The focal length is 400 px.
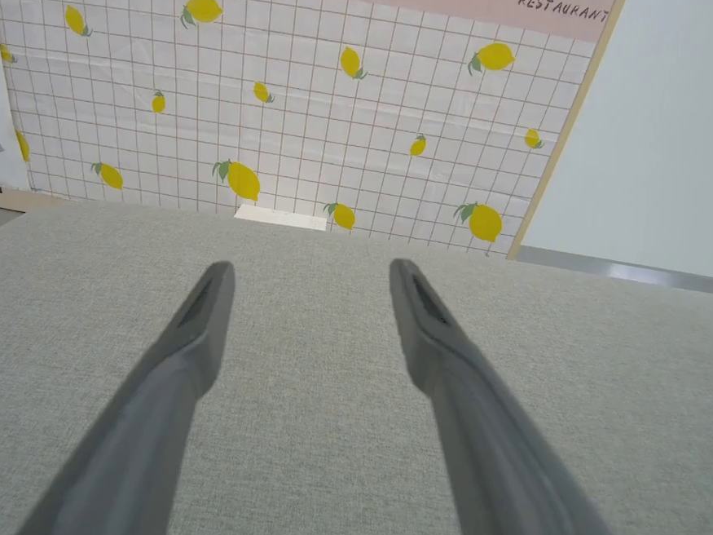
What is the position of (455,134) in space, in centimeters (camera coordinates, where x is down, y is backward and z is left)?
(-28.9, -87.8, -21.0)

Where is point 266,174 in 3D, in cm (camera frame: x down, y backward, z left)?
(-22.2, -91.2, 21.6)

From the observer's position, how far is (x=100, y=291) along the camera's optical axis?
0.956 ft

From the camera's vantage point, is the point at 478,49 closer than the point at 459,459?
No

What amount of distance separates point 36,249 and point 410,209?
77.7 centimetres

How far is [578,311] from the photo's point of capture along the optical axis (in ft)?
1.341

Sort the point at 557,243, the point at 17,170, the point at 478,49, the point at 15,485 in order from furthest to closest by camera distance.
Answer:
1. the point at 557,243
2. the point at 17,170
3. the point at 478,49
4. the point at 15,485

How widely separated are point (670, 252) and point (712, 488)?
1218 millimetres

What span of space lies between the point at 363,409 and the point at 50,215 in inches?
15.64

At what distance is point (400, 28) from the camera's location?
765 mm

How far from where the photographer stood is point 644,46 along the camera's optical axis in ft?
3.140

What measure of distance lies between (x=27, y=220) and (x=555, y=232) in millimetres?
1236

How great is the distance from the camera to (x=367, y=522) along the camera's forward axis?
0.201 meters

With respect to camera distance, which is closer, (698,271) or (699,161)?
(699,161)

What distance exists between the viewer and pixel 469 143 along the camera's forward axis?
88.8 cm

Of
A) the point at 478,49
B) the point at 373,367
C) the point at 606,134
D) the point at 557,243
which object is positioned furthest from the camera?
the point at 557,243

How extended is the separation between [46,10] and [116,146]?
306mm

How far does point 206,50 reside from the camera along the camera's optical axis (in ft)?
2.497

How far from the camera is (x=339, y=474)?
0.217 meters

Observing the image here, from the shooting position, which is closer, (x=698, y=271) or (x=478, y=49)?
(x=478, y=49)

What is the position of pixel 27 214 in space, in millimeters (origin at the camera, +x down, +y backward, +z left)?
(-59, -393, 372)

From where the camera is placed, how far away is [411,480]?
0.223m

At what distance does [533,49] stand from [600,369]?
70.1 cm
